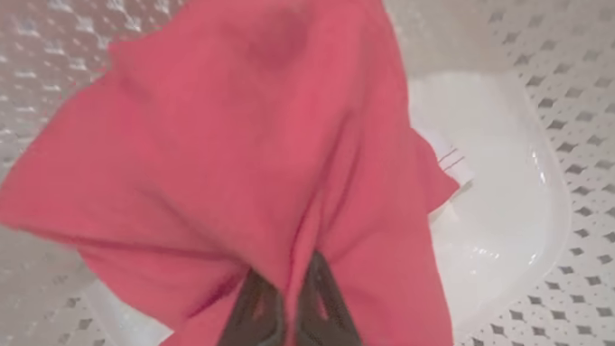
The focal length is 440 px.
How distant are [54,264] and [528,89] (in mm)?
240

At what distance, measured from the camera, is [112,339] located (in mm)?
227

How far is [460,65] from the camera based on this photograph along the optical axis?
226 millimetres

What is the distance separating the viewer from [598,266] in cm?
20.1

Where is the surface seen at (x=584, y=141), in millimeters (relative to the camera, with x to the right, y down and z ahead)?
(120, -14, 192)

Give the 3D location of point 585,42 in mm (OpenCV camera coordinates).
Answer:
(104, -49, 168)

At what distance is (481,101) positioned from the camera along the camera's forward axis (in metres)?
0.231

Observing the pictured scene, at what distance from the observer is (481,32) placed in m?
0.205

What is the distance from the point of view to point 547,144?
0.212m

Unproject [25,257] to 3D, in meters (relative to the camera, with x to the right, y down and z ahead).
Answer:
(-0.127, 0.038, 0.193)

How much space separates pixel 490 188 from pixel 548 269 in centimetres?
5.2

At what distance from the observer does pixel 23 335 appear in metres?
0.183

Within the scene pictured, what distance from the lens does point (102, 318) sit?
228 millimetres

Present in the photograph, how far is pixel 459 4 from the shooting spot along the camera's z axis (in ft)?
0.669
